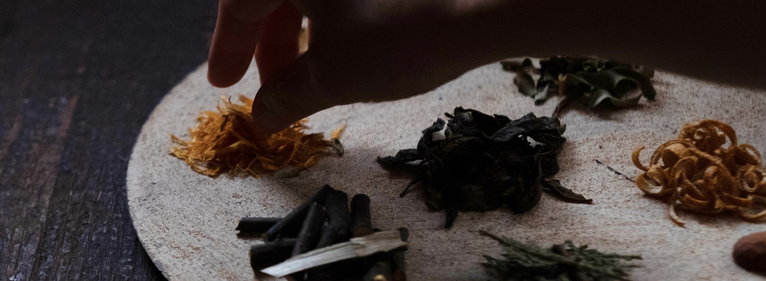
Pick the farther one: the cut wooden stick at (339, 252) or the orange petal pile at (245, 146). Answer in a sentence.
Of the cut wooden stick at (339, 252) and the orange petal pile at (245, 146), the more distant from the viewpoint is the orange petal pile.
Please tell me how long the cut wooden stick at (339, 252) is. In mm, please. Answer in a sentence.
The real-world length of the cut wooden stick at (339, 252) comes to approximately 50mm.
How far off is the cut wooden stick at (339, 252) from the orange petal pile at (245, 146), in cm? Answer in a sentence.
As the crow flies, the orange petal pile at (245, 146) to the cut wooden stick at (339, 252) is 9.6cm.
